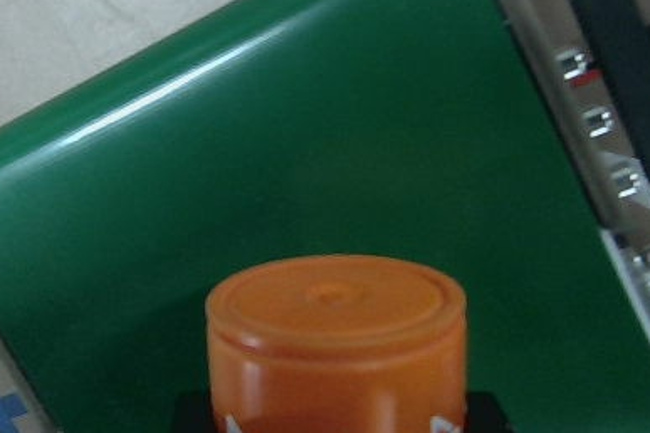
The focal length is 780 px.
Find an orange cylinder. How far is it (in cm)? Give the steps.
Location: (338, 351)
Edge pixels: (214, 406), (464, 406)
Size in the image = 464 − 214 = 250 px
Real size ≈ 4.3 cm
Depth = focal length × real size ÷ size in the image = 780 × 4.3 ÷ 250 = 13.4 cm
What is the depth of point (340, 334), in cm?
12.5
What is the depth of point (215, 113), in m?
0.177
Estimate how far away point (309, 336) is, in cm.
12.5
